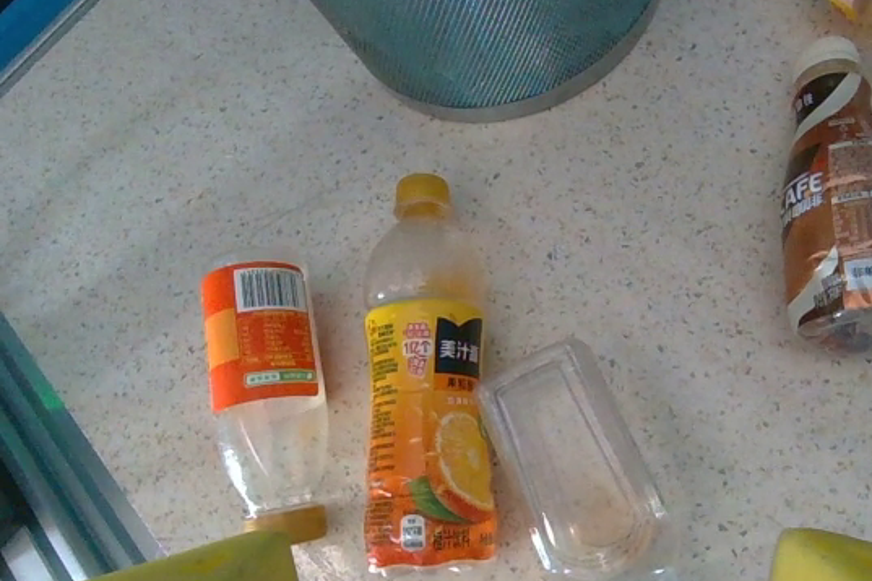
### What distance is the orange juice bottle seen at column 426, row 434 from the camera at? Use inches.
Approximately 11.4 in

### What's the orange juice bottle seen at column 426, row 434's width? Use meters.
Approximately 0.053 m

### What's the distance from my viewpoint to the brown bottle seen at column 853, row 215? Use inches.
Approximately 10.8 in

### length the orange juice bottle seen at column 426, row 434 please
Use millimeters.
Approximately 200 mm

